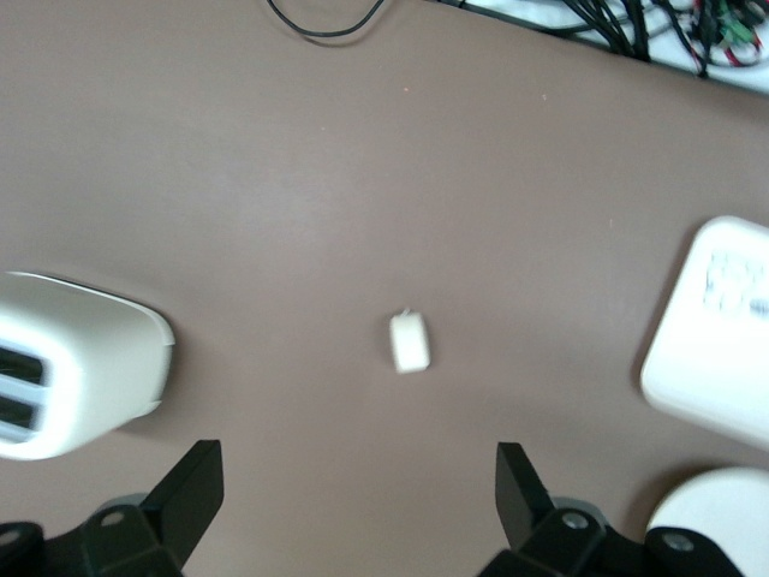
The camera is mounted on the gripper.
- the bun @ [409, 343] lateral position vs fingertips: Right by 3.3 centimetres
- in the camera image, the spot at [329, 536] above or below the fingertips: Below
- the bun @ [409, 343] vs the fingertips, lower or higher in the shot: Higher
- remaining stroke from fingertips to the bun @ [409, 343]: 34.9 centimetres
